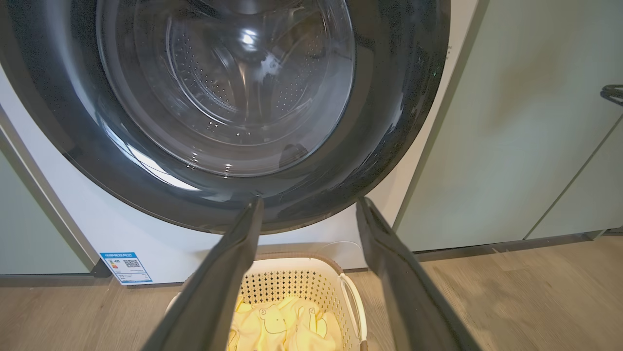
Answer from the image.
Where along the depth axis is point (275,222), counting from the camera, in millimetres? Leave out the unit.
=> 386
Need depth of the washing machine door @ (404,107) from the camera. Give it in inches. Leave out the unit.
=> 11.6
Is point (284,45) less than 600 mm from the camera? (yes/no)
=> yes
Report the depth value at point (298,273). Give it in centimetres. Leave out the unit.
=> 49.2
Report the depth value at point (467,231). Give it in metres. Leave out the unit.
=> 0.564
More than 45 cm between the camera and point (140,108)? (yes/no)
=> no
